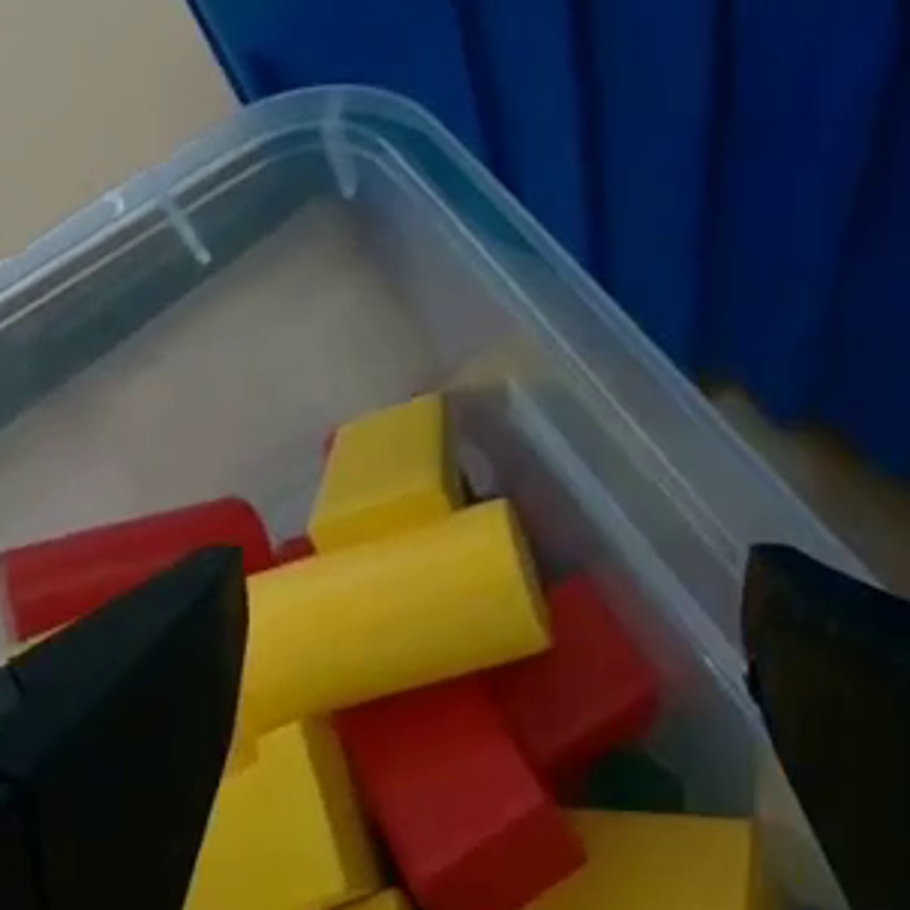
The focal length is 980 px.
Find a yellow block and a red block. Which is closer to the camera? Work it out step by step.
Yellow block: at (388, 491), depth ≈ 20.1 cm
Red block: at (476, 830), depth ≈ 17.3 cm
Compare the depths: 17.3 < 20.1
Closer: red block
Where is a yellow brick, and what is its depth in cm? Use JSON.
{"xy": [668, 893], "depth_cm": 17.5}
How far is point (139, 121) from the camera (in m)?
0.440
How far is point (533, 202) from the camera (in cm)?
25.7
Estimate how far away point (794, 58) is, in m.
0.158
